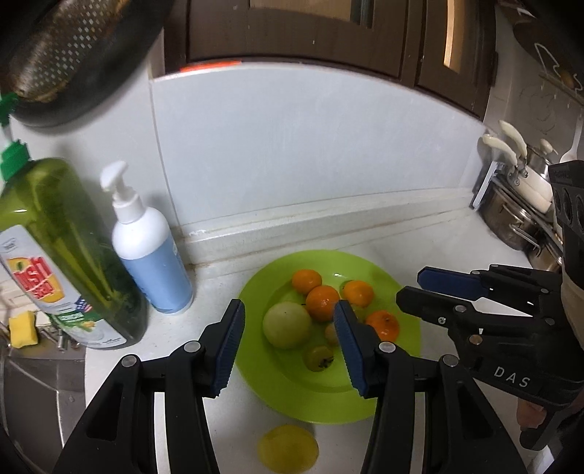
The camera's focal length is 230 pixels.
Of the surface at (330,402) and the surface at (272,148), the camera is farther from the surface at (272,148).
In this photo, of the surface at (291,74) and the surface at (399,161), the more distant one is the surface at (399,161).
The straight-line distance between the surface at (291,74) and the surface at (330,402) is 0.333 meters.
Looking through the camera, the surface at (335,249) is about 0.344 meters away.
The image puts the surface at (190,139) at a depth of 0.201 meters.
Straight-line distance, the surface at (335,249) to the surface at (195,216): 0.212 meters.
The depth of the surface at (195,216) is 0.269 meters.
